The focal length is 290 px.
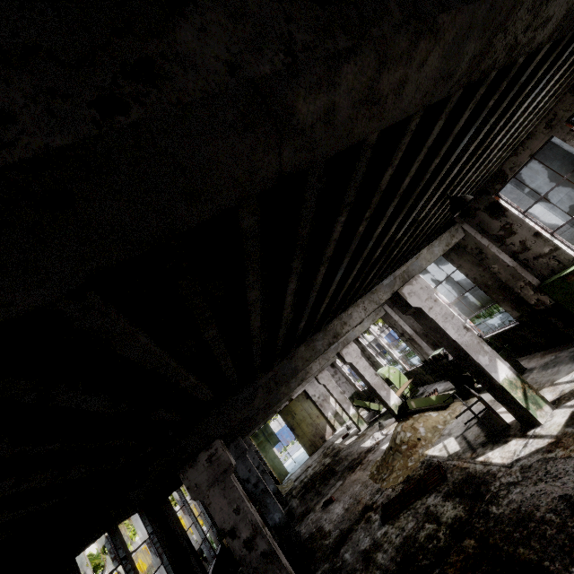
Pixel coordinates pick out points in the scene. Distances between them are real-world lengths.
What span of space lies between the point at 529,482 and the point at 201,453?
577 centimetres

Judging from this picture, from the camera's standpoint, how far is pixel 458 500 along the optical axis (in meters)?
5.86

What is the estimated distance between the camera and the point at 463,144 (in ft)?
11.7

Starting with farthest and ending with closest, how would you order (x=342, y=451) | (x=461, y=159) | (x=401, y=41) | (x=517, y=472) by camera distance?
(x=342, y=451), (x=517, y=472), (x=461, y=159), (x=401, y=41)

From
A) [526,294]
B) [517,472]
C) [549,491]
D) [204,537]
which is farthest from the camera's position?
[204,537]

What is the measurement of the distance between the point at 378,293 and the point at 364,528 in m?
6.25

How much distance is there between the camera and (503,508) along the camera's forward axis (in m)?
4.90

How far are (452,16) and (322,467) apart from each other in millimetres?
18883

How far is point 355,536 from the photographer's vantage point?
7.57 metres

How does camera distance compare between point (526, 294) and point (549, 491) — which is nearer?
point (549, 491)

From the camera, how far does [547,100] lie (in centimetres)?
493

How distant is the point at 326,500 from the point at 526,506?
8.03m

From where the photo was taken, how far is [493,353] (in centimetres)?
656

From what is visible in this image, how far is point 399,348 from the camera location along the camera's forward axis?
41.5 m

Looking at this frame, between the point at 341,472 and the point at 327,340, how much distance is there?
980 cm

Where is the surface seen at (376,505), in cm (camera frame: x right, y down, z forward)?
(254, 621, 816)

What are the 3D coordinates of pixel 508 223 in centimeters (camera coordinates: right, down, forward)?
(578, -165, 747)

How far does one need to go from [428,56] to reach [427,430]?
10931 mm

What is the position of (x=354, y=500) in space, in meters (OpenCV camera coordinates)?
(2.24, 7.05, 9.50)

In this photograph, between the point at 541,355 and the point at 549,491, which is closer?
the point at 549,491

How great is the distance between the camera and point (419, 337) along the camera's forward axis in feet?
42.8

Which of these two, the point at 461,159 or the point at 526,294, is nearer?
the point at 461,159

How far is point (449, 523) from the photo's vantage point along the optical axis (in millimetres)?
5527
